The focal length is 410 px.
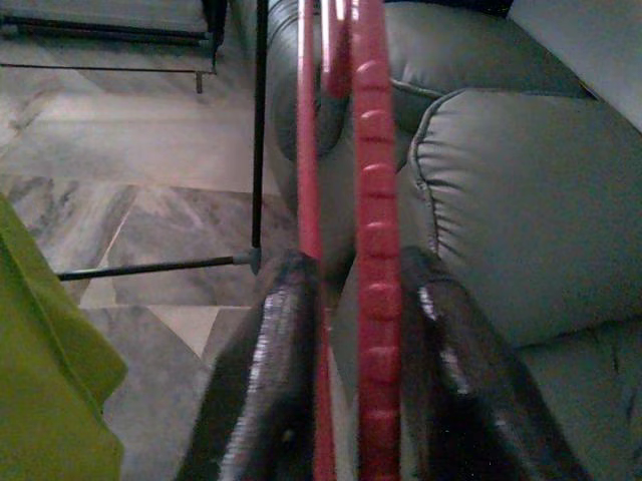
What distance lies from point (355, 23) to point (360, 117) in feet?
0.087

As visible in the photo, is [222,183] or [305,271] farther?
[222,183]

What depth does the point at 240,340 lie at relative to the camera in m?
0.065

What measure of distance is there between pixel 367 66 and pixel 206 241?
0.822 meters

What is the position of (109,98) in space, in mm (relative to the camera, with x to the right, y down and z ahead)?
(-536, -347, 1035)

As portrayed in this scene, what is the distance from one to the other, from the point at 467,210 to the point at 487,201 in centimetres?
1.6

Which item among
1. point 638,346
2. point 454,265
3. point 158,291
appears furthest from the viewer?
point 158,291

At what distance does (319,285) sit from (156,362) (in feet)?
2.436

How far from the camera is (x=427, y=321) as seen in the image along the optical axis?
0.226 feet

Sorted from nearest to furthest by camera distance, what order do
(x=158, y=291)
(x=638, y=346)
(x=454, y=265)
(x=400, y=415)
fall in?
(x=400, y=415), (x=454, y=265), (x=638, y=346), (x=158, y=291)

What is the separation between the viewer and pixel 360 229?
0.270ft

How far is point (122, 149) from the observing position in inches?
37.96

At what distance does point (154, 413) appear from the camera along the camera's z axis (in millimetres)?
672

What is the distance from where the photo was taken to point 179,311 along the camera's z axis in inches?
31.09

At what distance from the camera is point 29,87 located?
99.7 centimetres

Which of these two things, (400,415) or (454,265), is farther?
(454,265)

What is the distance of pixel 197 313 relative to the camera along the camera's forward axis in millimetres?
793

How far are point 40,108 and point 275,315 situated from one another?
116.7cm

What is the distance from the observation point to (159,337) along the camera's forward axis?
2.474 feet

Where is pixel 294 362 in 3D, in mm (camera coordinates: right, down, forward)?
(-4, 19, 60)

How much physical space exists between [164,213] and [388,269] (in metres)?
0.889

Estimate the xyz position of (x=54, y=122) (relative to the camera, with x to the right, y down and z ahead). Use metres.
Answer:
(-0.631, -0.266, 0.966)

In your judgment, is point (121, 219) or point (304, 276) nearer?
point (304, 276)
